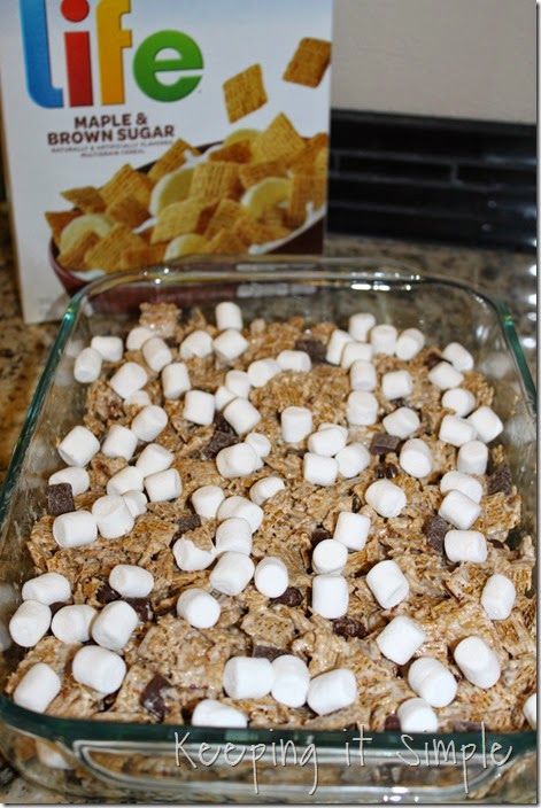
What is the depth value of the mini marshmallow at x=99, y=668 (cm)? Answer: 43.0
